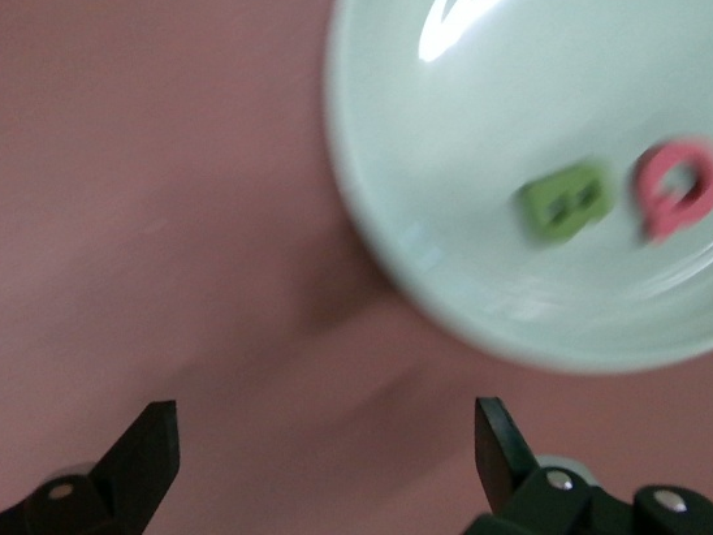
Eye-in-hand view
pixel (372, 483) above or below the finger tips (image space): below
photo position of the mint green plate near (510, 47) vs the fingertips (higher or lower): higher
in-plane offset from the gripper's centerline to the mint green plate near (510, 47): right by 65 mm; up by 120 mm
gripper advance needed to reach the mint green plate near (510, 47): 29 mm
